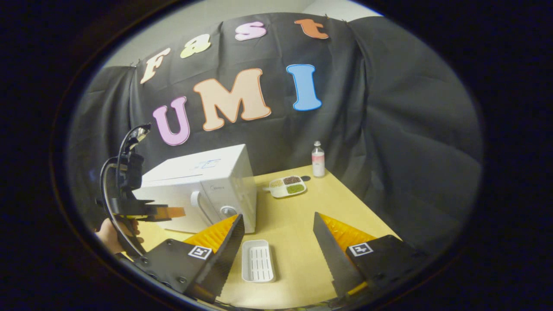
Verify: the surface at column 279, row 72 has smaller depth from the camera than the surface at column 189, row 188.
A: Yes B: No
B: No
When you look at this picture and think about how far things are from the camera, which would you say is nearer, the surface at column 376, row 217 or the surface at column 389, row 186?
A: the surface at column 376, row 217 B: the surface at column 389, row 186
A: the surface at column 376, row 217
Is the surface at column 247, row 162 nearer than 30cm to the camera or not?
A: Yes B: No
B: No
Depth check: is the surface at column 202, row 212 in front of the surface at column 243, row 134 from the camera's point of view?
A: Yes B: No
A: Yes
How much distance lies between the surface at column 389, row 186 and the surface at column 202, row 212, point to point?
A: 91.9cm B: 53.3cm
A: 91.9cm
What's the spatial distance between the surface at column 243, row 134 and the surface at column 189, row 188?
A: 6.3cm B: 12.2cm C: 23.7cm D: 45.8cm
D: 45.8cm
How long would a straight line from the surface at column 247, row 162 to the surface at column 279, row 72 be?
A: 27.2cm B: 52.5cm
B: 52.5cm
